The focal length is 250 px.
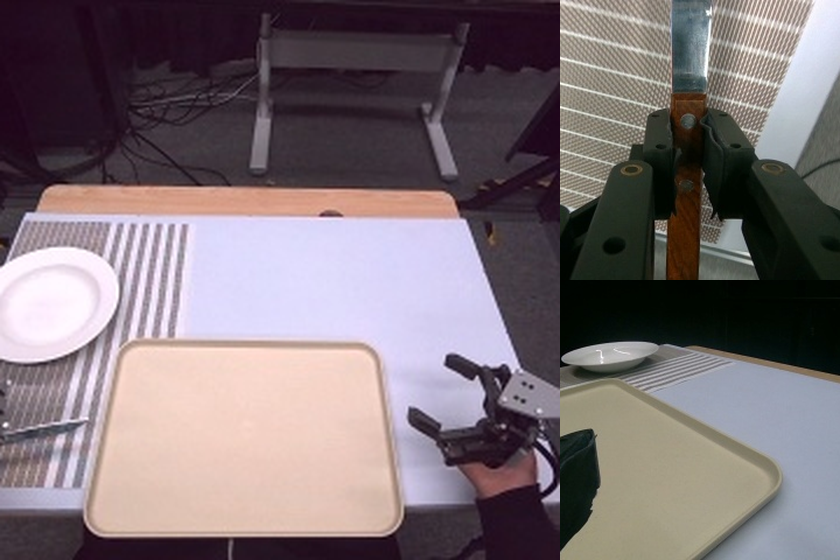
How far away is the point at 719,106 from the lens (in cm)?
13.8

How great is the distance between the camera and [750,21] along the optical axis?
122 millimetres

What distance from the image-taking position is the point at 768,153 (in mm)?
148

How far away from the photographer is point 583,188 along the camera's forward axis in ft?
0.516

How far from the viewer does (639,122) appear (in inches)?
5.54

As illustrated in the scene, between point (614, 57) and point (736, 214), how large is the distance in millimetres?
96

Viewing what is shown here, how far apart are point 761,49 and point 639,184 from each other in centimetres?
9.4

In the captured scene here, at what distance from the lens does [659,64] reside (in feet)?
0.422

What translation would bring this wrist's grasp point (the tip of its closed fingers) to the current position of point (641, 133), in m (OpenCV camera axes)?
(-0.030, -0.006, 0.031)

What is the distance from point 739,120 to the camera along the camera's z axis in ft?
0.463

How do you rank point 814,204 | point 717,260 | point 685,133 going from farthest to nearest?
point 717,260
point 685,133
point 814,204

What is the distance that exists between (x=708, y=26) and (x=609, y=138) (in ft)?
0.281

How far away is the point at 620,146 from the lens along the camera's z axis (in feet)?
0.478

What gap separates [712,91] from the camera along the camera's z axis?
135 mm

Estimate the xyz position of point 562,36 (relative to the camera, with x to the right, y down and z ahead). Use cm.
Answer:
(-7.0, -5.3, 12.2)

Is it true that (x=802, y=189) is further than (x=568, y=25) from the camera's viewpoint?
No

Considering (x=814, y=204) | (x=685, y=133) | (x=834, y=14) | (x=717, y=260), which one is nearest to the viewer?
(x=814, y=204)

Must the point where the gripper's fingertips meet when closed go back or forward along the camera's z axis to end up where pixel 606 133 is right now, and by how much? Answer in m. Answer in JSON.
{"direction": "forward", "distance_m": 0.030}

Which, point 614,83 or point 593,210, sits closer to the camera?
point 593,210

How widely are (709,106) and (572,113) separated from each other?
0.256 feet

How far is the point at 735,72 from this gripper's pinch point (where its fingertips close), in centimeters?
4.6

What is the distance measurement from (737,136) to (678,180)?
31mm

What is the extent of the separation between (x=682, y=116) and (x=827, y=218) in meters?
0.059

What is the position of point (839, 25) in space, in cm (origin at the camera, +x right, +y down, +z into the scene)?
(6.4, -5.3, 12.5)

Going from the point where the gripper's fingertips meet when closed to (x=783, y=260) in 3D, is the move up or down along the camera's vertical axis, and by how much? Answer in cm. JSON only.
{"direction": "down", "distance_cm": 2.5}

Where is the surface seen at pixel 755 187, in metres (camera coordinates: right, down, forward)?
(0.016, 0.014, 0.076)

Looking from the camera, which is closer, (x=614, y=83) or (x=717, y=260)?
(x=614, y=83)
